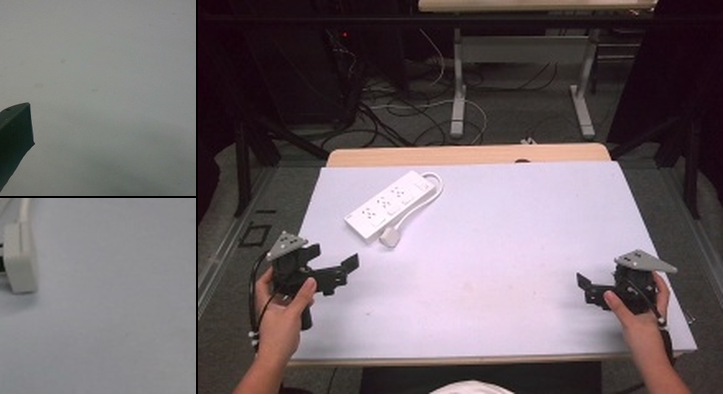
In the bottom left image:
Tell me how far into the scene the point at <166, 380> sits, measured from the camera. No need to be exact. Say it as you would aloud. twenty-four centimetres
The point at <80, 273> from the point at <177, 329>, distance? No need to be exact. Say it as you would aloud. seven centimetres
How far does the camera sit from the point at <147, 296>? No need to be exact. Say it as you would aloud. twenty-nine centimetres
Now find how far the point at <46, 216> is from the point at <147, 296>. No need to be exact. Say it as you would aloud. ten centimetres
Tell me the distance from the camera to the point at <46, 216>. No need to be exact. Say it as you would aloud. thirty centimetres
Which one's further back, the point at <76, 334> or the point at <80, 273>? the point at <80, 273>
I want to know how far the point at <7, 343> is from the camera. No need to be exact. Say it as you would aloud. twenty-two centimetres
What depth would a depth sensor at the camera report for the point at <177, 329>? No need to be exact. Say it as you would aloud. twenty-eight centimetres
